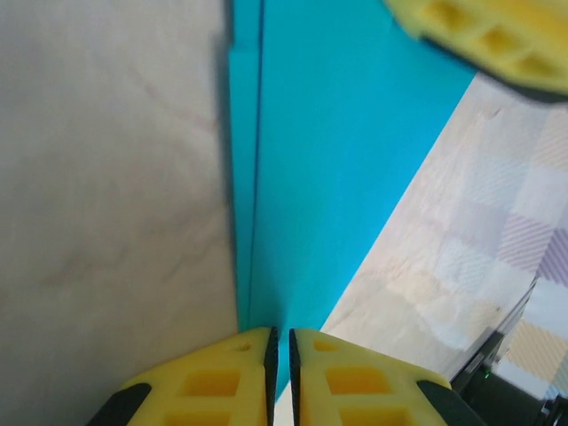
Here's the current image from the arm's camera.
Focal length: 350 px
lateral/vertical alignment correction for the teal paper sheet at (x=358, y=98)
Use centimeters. right by 2 / up by 6
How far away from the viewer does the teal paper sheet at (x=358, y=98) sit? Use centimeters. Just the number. 8
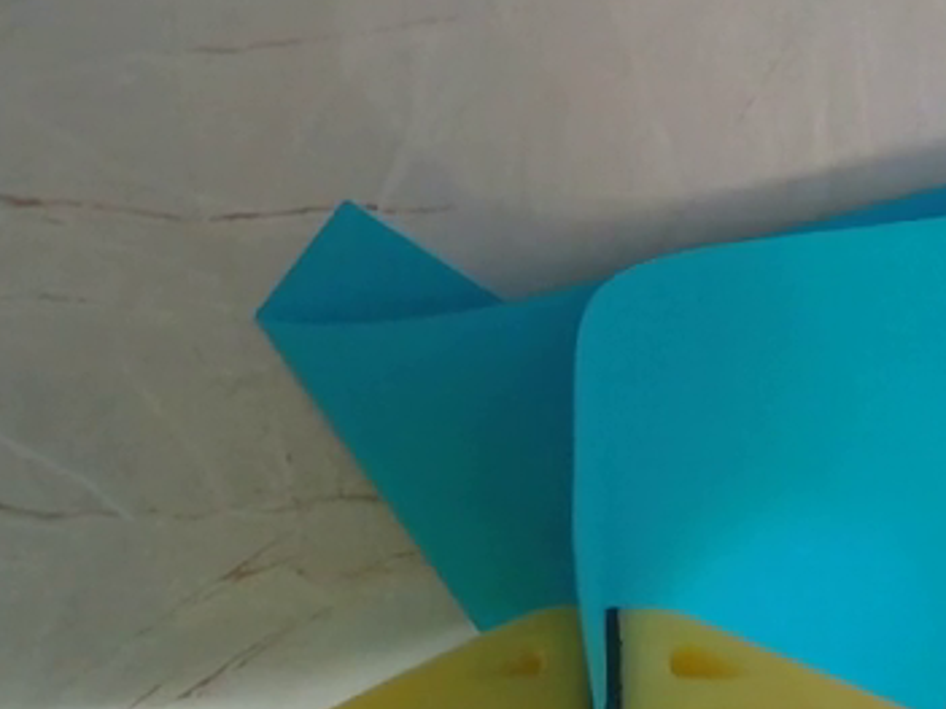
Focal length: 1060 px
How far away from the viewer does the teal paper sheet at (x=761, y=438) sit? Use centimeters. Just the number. 10
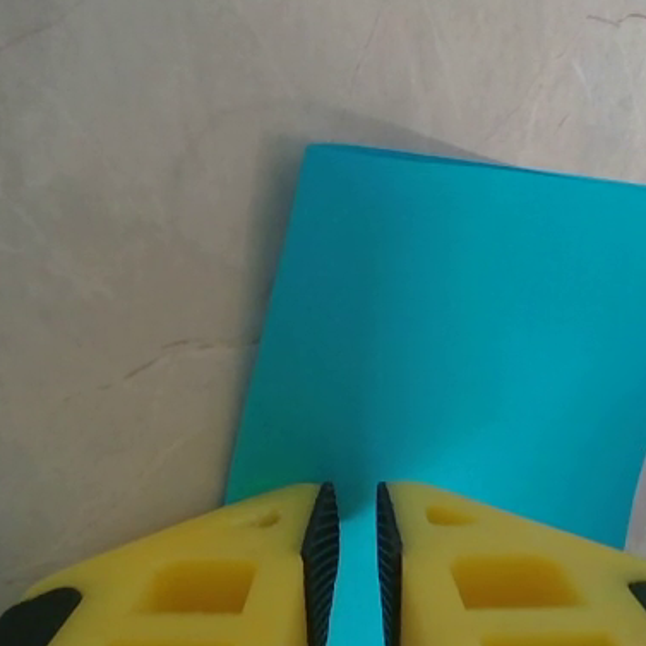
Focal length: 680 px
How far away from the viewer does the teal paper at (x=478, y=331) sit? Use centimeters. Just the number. 10
